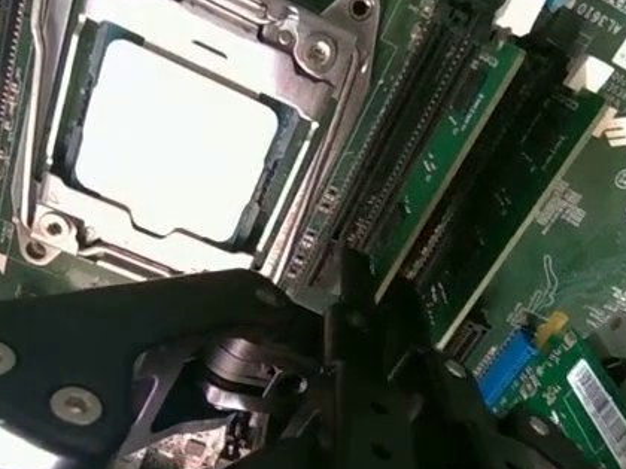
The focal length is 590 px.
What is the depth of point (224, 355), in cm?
11.2
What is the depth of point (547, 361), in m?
0.17
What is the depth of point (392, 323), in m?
0.14
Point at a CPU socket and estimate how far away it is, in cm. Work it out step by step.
Position in the image: (200, 101)
Endpoints: (31, 109), (349, 133)
Size in pixels = √((349 − 31)² + (133 − 109)²) = 319 px
Physical size ≈ 7.9 cm
Distance = focal length × physical size ÷ size in pixels = 590 × 7.9 ÷ 319 = 14.6 cm
